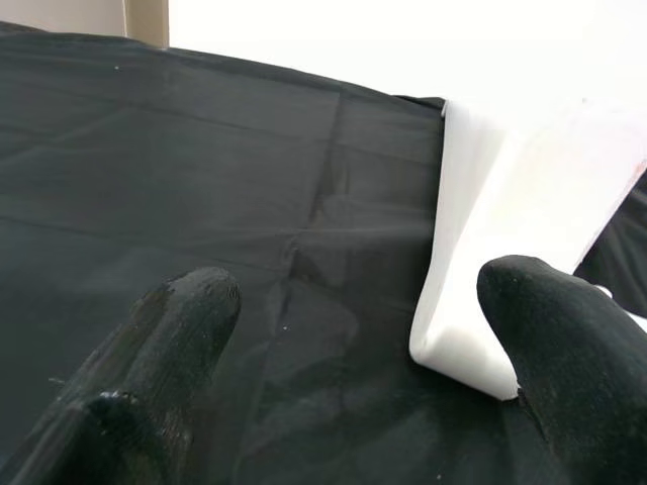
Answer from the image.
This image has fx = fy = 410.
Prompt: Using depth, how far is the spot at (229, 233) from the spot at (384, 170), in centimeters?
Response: 18.0 centimeters

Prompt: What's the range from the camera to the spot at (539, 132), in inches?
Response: 5.2 inches

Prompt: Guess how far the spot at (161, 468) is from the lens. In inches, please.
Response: 2.5 inches

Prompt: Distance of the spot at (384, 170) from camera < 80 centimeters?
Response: yes

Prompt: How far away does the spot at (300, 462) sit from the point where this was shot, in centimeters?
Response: 14.5 centimeters

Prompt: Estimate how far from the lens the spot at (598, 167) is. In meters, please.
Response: 0.129 meters

